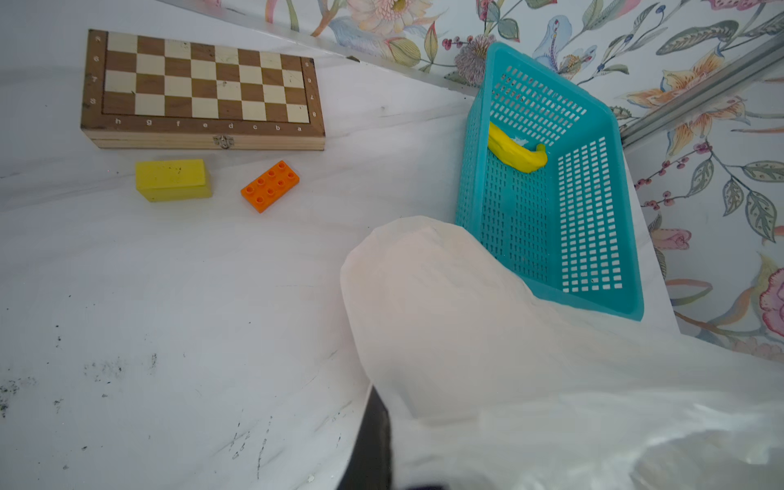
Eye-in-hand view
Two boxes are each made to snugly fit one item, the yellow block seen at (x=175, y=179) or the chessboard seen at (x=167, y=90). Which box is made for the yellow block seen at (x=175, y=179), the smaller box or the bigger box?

the smaller box

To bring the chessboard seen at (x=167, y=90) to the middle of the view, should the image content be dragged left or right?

right

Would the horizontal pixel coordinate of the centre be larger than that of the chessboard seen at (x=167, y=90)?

yes

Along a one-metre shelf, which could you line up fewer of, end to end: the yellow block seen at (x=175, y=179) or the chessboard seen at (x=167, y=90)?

the chessboard

